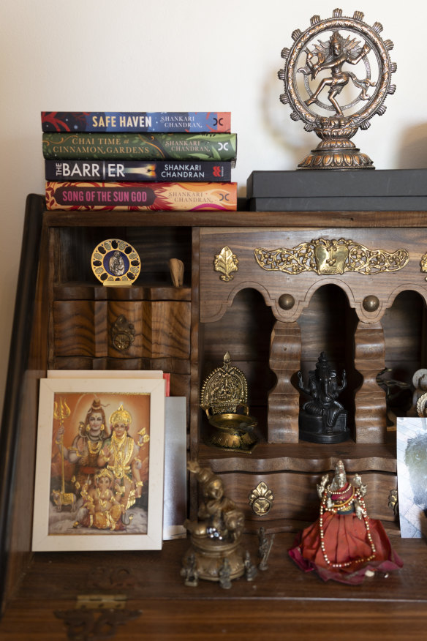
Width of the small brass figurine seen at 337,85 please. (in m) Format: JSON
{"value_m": 0.146}

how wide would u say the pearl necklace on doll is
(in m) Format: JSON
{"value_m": 0.056}

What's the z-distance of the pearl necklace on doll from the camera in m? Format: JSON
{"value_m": 1.069}

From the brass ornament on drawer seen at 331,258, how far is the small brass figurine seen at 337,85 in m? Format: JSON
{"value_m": 0.235}

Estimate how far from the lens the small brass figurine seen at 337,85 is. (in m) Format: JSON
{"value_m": 1.186}

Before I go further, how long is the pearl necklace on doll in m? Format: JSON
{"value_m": 0.086}

